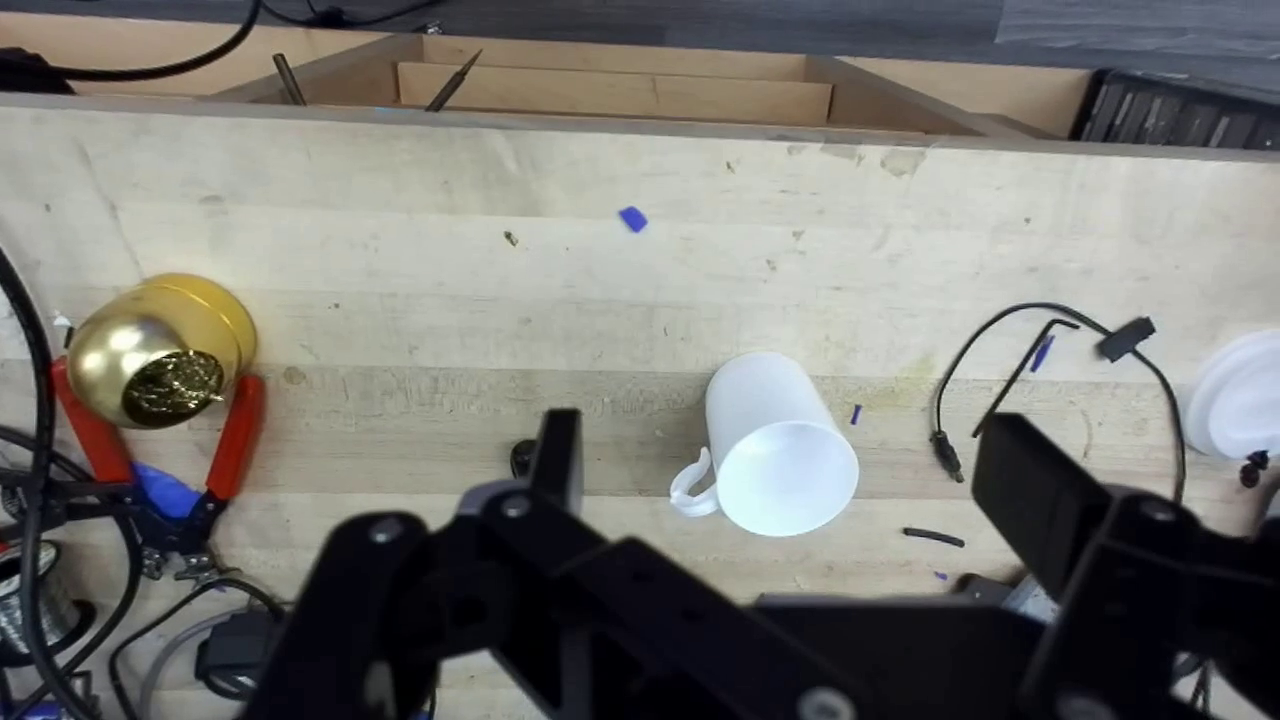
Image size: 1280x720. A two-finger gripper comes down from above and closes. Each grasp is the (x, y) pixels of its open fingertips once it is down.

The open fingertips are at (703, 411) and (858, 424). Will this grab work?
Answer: Yes

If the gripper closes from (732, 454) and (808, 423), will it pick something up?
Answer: No

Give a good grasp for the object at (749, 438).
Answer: [[695, 472], [854, 418]]

